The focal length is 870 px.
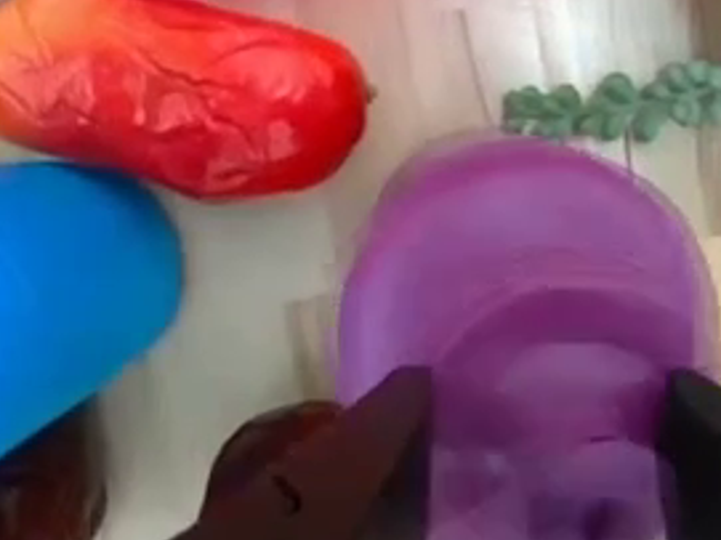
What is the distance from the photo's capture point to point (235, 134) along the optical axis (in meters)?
0.24

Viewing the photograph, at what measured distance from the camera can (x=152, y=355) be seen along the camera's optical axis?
0.31 m

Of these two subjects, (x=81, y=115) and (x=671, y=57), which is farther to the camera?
(x=671, y=57)

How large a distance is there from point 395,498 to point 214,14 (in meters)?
0.19

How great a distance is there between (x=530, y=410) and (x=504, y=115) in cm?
19.5

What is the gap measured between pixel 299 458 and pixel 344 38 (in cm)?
22.4

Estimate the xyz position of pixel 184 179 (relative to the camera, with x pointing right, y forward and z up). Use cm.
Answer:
(-4.8, 24.9, 2.5)

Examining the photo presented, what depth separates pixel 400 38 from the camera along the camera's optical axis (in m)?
0.28

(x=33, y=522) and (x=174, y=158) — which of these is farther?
(x=33, y=522)

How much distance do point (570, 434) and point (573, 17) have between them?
0.21 m

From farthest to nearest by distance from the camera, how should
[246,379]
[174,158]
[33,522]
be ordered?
[246,379] > [33,522] > [174,158]

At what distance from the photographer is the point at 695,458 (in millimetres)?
88

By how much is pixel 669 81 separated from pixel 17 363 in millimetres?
200

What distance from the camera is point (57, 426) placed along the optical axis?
0.29m

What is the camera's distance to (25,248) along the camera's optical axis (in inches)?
7.89

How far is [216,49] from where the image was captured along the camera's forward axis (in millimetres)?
237

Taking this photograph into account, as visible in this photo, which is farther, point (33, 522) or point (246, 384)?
point (246, 384)

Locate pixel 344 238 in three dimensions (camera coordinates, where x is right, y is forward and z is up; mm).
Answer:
(-5, 293, 11)

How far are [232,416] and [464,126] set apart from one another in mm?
126

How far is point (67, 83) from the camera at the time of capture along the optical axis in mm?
247

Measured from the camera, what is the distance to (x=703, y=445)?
8.5 cm

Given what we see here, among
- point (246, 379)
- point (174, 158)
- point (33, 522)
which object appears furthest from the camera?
point (246, 379)

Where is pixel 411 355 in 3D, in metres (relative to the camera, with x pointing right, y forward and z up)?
(0.007, 0.117, -0.011)
